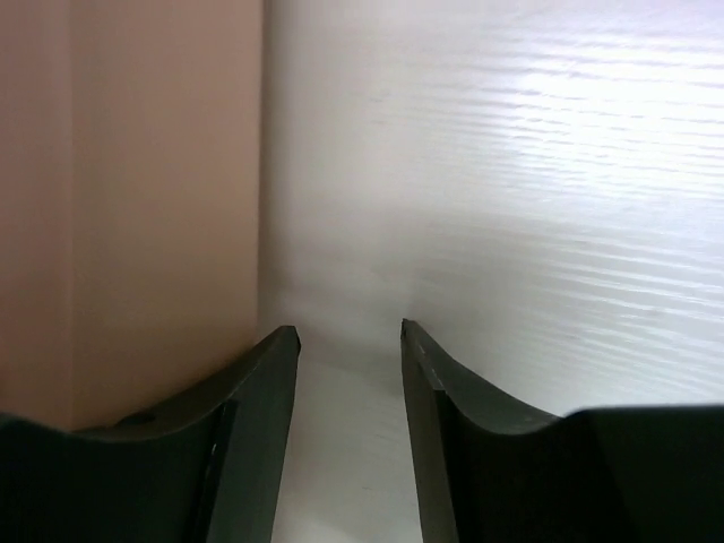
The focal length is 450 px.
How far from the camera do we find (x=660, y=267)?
129 mm

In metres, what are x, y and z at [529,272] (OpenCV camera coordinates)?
(0.053, -0.001, 0.142)

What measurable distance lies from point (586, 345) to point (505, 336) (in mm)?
25

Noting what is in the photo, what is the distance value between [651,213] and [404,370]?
8.5 centimetres

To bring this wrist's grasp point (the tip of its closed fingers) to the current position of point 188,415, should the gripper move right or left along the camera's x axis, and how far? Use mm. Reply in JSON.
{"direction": "left", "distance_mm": 25}

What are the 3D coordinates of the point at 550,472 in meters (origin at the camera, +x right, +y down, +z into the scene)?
(0.015, 0.016, 0.036)

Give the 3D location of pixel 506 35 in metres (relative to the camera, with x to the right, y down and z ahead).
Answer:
(0.043, -0.073, 0.135)

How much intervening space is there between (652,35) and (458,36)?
5.4 centimetres

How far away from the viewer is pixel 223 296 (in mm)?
136

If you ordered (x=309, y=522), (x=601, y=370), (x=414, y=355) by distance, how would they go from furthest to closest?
1. (x=309, y=522)
2. (x=601, y=370)
3. (x=414, y=355)

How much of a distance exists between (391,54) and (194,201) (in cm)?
8.0

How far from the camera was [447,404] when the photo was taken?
8.0 cm

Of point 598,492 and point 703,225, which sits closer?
point 598,492

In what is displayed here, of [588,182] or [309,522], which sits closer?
[588,182]

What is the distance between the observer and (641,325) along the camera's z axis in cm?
13.3

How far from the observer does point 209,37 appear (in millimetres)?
126

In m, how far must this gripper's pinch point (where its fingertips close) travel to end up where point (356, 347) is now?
0.02

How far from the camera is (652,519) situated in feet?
0.09

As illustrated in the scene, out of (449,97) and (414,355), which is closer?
(414,355)

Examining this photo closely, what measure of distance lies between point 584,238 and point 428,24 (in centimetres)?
8.3

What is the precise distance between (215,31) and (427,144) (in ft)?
0.24

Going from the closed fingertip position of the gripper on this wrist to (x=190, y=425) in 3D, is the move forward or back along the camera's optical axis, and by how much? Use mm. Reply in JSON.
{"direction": "back", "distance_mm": 81}

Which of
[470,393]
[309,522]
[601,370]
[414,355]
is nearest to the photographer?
[470,393]

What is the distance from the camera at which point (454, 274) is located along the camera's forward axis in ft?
0.49

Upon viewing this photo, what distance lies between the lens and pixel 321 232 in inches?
6.48

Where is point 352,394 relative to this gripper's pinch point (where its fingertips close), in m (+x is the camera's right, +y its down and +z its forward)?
(0.001, 0.026, 0.020)

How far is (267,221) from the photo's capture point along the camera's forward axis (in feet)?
0.56
